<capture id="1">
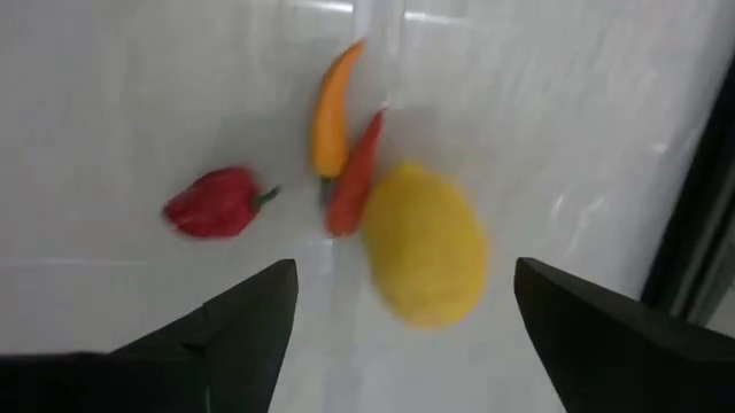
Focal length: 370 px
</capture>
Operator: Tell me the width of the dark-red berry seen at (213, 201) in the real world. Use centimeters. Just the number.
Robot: 3.7
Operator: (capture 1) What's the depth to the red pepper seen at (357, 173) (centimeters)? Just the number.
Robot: 16.1
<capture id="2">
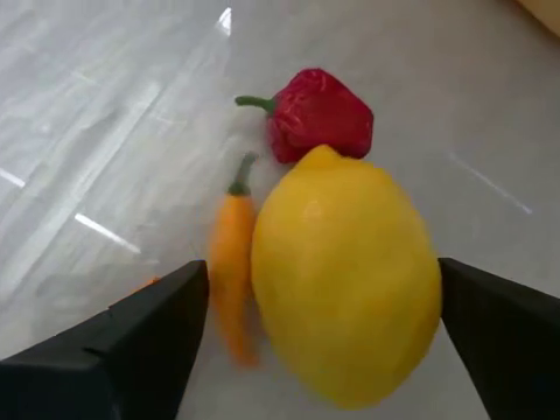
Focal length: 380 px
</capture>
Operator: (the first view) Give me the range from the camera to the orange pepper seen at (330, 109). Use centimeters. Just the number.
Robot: 15.0
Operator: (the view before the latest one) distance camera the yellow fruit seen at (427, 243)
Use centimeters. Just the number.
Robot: 14.4
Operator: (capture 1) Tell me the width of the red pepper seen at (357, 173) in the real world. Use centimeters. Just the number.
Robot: 1.3
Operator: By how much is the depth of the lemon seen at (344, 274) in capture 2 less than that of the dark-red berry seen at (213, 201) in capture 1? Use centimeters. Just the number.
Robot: 6.6
